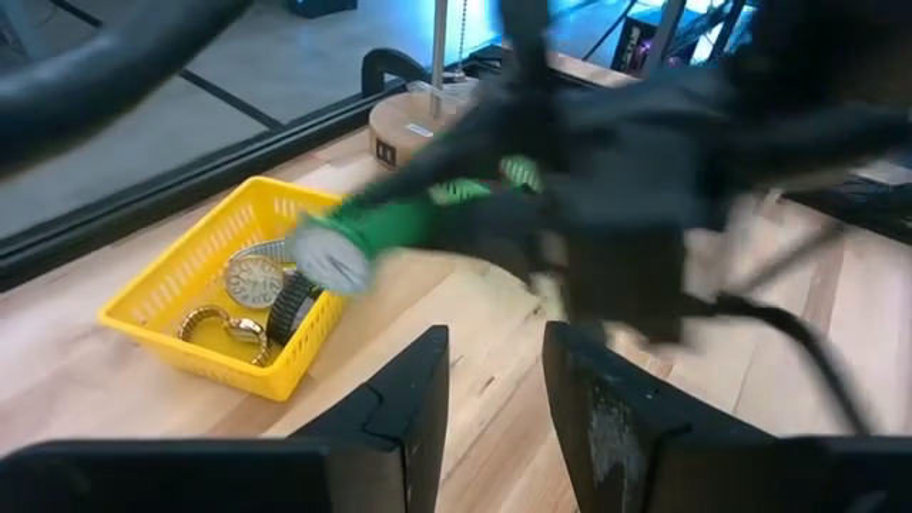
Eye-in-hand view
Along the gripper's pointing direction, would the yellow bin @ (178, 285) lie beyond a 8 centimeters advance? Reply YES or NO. YES
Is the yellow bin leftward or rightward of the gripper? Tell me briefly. left
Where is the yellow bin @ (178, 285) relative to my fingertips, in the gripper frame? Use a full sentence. It's 19.4 centimeters to the left, 6.2 centimeters down and 17.9 centimeters forward.
